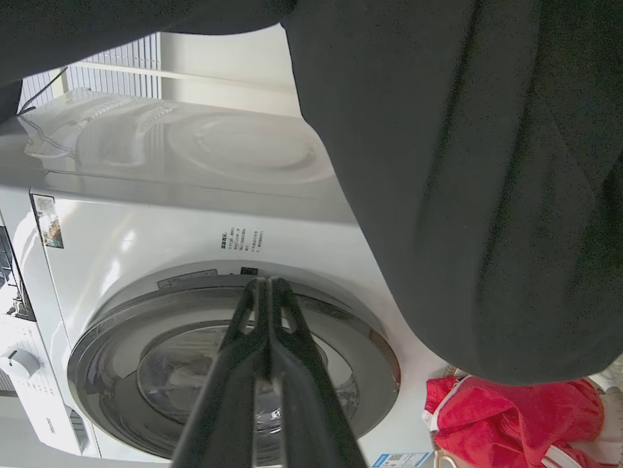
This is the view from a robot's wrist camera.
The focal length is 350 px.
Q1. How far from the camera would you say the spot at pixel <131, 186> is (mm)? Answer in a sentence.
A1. The depth of the spot at pixel <131, 186> is 397mm.

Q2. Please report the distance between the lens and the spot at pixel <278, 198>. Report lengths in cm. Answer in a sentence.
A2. The z-distance from the camera to the spot at pixel <278, 198> is 43.8cm.

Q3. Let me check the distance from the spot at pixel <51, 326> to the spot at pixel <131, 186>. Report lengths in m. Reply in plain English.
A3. Straight-line distance, the spot at pixel <51, 326> to the spot at pixel <131, 186>: 0.274m.

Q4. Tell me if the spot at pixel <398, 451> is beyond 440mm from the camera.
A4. Yes

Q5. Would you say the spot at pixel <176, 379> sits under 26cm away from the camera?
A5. No

